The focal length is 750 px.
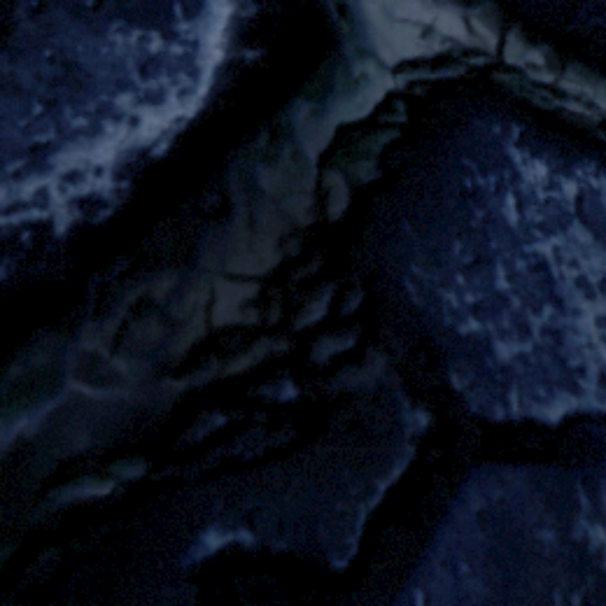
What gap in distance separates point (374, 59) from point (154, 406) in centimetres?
28

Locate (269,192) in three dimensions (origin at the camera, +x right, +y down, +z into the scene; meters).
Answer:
(-0.02, -0.07, 0.48)

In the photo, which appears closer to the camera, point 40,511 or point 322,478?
point 40,511

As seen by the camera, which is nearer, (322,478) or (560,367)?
(322,478)

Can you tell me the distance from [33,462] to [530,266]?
33cm

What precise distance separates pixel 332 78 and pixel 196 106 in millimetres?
100

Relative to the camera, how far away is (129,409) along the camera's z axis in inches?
17.1

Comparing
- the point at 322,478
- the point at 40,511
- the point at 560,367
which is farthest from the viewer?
the point at 560,367

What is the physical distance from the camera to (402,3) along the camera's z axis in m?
0.53

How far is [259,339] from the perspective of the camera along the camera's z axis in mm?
459

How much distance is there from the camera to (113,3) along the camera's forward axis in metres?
0.48

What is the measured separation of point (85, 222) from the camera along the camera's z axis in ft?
1.47

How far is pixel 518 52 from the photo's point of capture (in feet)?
1.80

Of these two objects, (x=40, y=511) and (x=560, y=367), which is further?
(x=560, y=367)

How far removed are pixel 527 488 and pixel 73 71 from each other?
1.25ft

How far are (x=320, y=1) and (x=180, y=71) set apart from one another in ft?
0.40

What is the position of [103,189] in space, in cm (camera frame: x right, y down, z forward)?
(-12, -7, 45)

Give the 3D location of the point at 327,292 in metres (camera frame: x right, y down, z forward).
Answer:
(0.02, -0.01, 0.47)

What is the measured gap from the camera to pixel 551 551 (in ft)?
1.56

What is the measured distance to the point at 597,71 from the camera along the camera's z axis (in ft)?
1.85

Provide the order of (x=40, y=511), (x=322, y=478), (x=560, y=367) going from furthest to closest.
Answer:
(x=560, y=367) → (x=322, y=478) → (x=40, y=511)

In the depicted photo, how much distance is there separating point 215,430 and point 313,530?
0.25 ft

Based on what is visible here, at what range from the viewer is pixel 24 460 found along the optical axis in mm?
417
